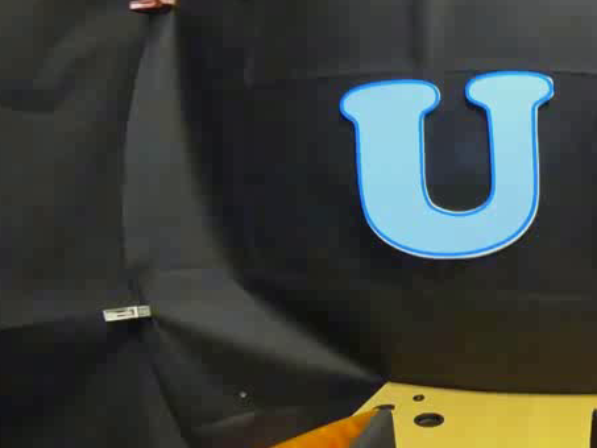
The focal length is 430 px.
Comparing the yellow desktop @ [510, 427] with the spot at pixel [389, 331], the object at greater depth is the spot at pixel [389, 331].
The z-distance from the camera to the spot at pixel [258, 74] is 79.8 cm.
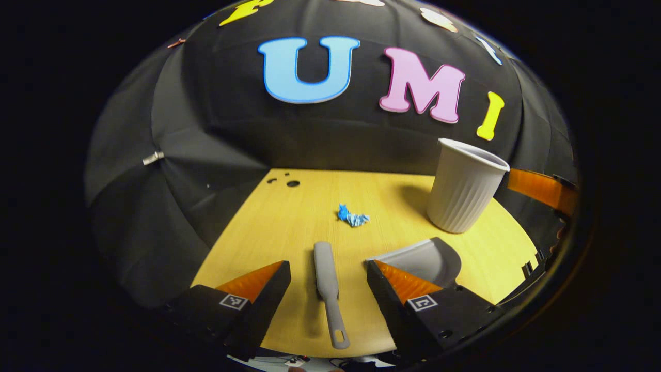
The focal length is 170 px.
Comparing the broom @ [327, 279] with the counter @ [268, 227], the object at greater depth is the counter.
The z-distance from the camera to the dustpan @ [423, 258] is 30.6 cm.
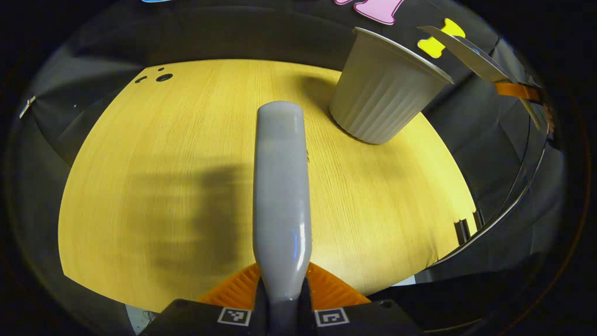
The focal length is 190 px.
Comparing the spot at pixel [372, 174] with the broom @ [281, 198], the object at greater depth is the spot at pixel [372, 174].
The z-distance from the camera to the spot at pixel [166, 286] is 14.3 cm.
